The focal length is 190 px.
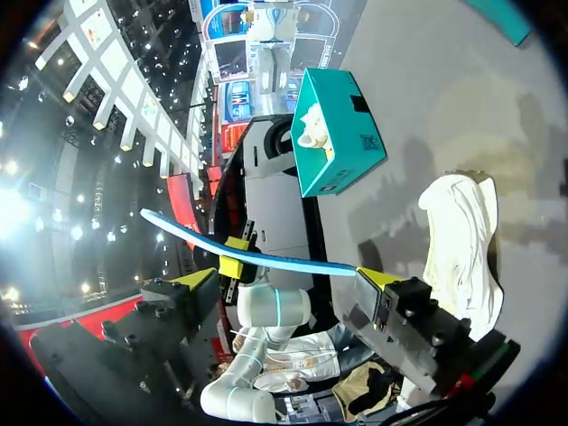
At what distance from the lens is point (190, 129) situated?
6.28 metres

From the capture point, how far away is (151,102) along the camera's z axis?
4.42m

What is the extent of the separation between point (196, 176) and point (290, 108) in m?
4.05

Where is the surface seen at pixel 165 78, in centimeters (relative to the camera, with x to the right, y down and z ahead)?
(-430.8, -474.1, 462.6)

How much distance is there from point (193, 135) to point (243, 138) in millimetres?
5009

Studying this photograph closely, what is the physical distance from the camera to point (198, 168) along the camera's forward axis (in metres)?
6.48

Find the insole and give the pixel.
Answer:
(292, 263)

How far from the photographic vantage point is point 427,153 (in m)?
0.27

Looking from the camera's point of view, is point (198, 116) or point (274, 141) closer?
point (274, 141)

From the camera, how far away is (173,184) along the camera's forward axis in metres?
5.69

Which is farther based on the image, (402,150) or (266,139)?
(266,139)

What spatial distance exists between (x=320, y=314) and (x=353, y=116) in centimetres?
266.3

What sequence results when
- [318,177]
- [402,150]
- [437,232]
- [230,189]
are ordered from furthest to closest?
[230,189] > [318,177] > [402,150] > [437,232]

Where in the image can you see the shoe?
[459,239]

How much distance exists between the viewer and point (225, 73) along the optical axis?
550.1 cm

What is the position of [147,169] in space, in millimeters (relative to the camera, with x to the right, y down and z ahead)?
(-4435, -1357, 4956)

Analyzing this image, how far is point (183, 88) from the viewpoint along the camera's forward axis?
18.260ft

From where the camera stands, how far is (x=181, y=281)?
8.4 cm

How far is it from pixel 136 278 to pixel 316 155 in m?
6.16
